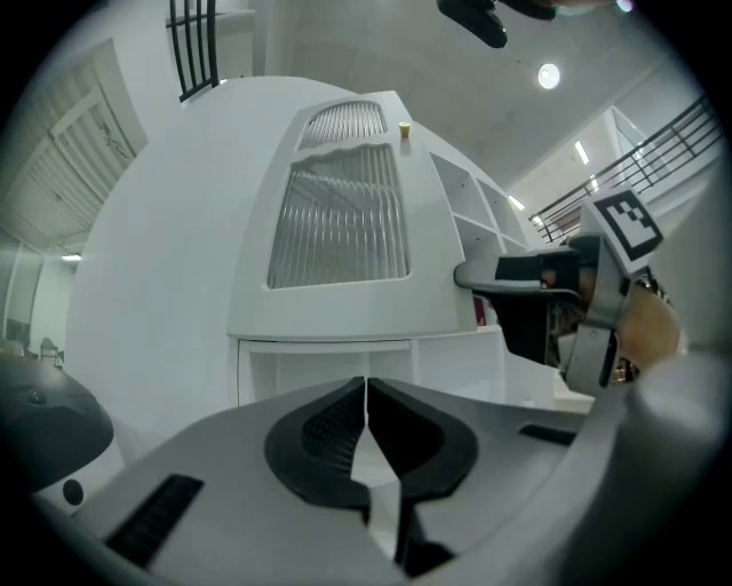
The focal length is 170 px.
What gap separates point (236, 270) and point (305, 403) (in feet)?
0.78

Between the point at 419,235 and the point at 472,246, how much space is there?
54.2 cm

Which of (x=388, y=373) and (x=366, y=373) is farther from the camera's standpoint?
(x=366, y=373)

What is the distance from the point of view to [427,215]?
19.1 cm

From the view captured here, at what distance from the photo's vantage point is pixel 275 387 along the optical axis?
0.37 m

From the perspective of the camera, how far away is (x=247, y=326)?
0.20 meters

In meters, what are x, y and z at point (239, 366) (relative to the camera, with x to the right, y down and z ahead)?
(-0.179, 0.106, 0.202)

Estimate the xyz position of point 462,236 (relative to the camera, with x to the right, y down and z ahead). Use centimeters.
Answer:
(33.4, -19.3, 53.5)

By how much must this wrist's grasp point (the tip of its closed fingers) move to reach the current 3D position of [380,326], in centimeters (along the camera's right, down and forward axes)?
(0.7, -1.9, 6.1)

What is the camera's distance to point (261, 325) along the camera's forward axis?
200mm

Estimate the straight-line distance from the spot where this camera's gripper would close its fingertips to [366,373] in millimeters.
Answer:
413

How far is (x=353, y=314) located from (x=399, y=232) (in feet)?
0.36

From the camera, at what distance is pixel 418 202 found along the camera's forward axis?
198 millimetres

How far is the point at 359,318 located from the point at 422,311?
0.06 meters

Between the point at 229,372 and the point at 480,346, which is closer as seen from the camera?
the point at 229,372

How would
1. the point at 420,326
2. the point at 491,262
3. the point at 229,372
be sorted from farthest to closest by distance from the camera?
the point at 229,372, the point at 420,326, the point at 491,262

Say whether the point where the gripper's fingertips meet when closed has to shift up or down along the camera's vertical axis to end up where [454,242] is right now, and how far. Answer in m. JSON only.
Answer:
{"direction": "up", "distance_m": 0.109}

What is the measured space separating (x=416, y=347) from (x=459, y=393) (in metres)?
0.49

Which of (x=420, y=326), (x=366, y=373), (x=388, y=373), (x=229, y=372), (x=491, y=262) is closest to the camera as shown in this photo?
(x=491, y=262)

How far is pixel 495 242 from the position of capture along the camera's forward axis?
0.51 m

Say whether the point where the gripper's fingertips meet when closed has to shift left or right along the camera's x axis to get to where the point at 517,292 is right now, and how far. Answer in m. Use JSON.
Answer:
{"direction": "right", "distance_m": 0.112}

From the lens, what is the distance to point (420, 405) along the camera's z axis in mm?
69

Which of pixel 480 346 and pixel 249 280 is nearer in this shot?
pixel 249 280

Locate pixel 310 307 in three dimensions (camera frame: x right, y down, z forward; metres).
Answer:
(-0.064, 0.018, 0.195)

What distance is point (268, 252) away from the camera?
22.8 cm

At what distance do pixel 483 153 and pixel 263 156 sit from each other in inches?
243.29

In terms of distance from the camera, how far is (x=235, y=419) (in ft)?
0.16
